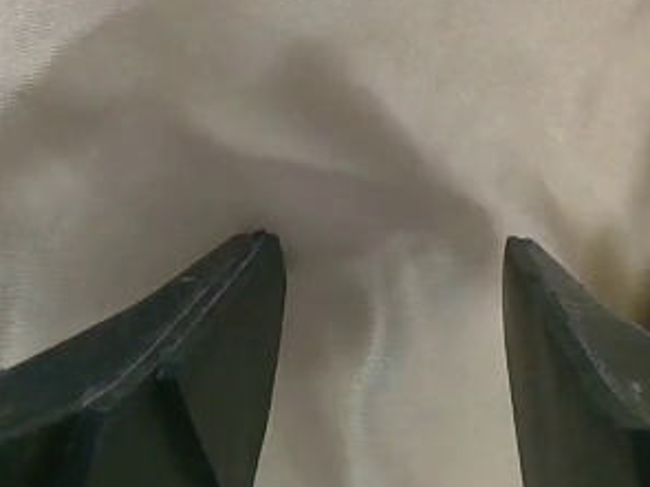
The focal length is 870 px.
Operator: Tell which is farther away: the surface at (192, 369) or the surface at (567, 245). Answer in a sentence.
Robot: Checking the surface at (192, 369) against the surface at (567, 245), the farther from the camera turns out to be the surface at (567, 245).
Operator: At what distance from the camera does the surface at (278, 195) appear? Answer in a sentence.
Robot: From where the picture was taken, the surface at (278, 195) is about 14.9 cm away.
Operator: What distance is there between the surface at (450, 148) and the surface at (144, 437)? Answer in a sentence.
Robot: Between the surface at (450, 148) and the surface at (144, 437), the distance is 8.7 cm.
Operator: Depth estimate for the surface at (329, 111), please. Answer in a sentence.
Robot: The estimated depth of the surface at (329, 111) from the camera is 14.5 cm.
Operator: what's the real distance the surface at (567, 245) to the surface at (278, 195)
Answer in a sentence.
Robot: From the surface at (567, 245) to the surface at (278, 195) it is 5.8 cm.
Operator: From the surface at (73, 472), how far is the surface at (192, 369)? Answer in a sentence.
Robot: The surface at (73, 472) and the surface at (192, 369) are 2.9 cm apart.
